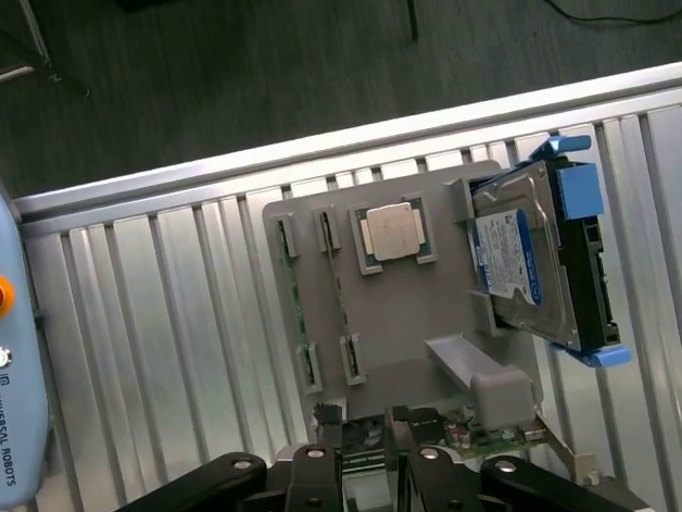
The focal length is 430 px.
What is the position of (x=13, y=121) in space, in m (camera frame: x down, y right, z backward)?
(-0.381, -0.925, -1.201)

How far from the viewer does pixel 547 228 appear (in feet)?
0.74

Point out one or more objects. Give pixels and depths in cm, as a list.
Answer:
- blue-railed hard drive (538,266): 24.3 cm
- CPU (393,233): 35.1 cm

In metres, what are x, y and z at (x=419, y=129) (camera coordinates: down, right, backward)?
(-0.110, 0.069, -0.373)

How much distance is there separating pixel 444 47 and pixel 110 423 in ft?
4.06

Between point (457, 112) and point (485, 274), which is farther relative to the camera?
point (457, 112)

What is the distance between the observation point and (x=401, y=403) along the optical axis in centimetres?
36.2

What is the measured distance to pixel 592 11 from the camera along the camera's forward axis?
4.058 feet

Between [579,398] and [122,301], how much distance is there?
0.41m

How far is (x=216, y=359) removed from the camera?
1.221 ft

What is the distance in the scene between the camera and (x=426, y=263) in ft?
1.19

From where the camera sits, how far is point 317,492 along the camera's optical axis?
0.285ft

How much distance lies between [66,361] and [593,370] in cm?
46.5

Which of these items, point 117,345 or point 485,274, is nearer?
point 485,274

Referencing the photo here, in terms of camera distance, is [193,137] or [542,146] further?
[193,137]

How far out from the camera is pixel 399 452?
112mm

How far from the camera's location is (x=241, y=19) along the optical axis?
1214 mm

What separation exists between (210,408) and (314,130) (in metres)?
0.97
